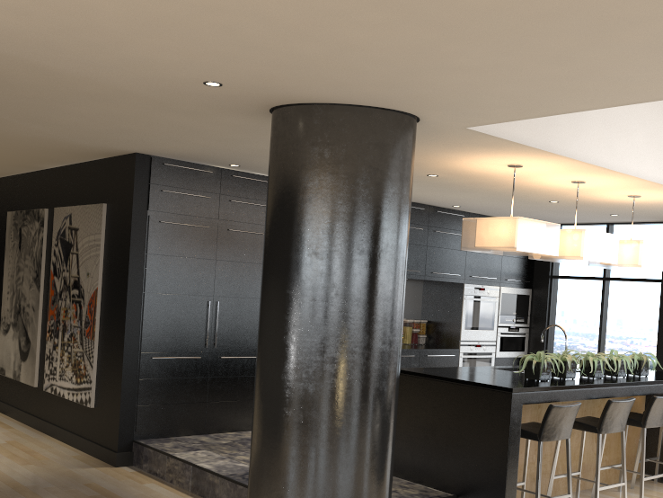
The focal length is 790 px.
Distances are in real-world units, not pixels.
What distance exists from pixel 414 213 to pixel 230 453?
3787 millimetres

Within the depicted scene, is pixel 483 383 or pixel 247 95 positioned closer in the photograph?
pixel 247 95

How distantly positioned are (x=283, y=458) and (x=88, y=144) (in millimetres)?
3471

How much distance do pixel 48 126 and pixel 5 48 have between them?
6.91ft

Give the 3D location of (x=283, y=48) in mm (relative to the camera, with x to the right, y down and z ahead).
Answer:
(-216, -902, 3655)

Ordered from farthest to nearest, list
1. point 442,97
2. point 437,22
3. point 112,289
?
point 112,289
point 442,97
point 437,22

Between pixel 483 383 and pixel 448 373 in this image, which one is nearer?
pixel 483 383

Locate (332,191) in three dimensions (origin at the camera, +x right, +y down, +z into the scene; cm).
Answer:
(1, -33, 463)

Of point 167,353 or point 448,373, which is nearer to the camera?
point 448,373

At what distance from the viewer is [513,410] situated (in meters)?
5.38

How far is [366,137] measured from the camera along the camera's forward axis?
465 centimetres

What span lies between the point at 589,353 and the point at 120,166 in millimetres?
4387

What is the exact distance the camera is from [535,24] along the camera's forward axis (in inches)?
122

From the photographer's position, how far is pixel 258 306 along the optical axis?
306 inches

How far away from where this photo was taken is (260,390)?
4745mm

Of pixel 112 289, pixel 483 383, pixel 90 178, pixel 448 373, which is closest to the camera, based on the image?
pixel 483 383

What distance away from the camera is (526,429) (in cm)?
570

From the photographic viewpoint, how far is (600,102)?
4194mm

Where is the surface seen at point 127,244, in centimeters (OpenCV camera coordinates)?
(-178, -3, 698)

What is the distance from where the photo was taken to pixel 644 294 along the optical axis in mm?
9563

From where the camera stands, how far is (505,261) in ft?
33.8

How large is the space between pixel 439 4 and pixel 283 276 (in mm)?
2129

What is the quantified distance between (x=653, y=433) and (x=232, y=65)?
581 cm
